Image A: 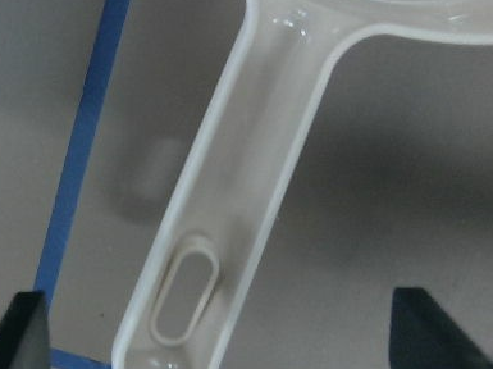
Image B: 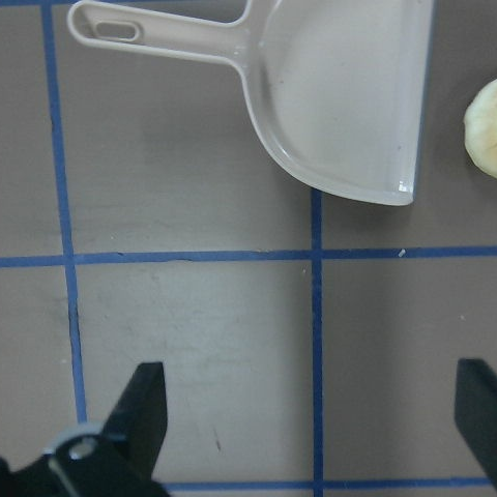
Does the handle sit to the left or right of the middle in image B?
left
